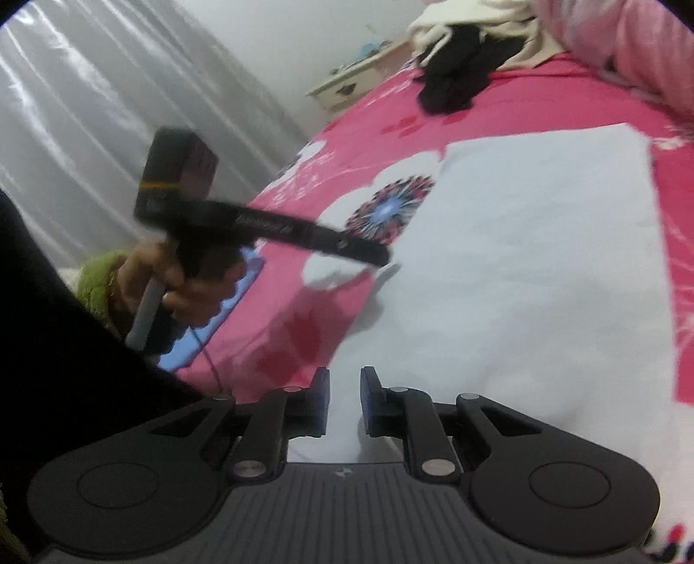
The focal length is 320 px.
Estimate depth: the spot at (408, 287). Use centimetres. The depth is 24.4 cm.
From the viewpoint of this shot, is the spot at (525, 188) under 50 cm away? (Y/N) Y.
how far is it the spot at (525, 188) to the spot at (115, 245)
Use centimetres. Looks like 149.6 cm.
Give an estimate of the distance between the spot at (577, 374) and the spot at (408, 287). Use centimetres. About 14.0 cm.
